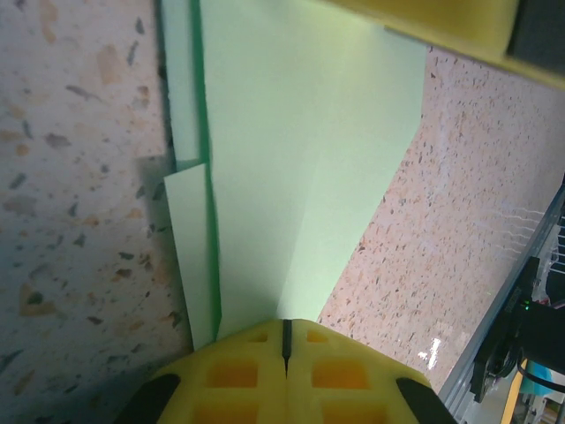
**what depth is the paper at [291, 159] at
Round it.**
It's about 0.08 metres away.

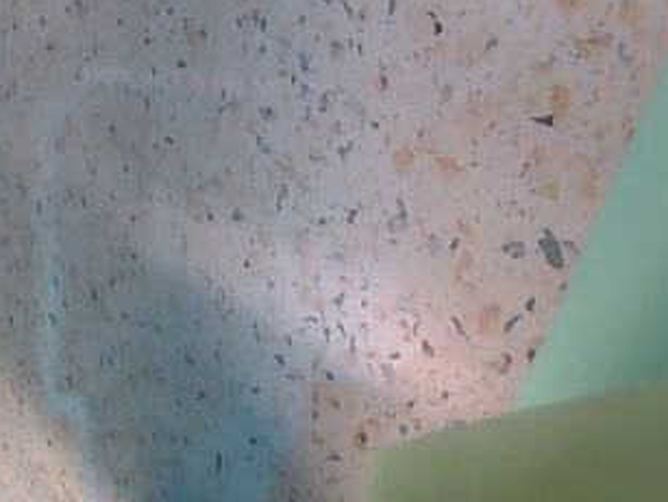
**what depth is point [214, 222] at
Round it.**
It's about 0.16 metres away.

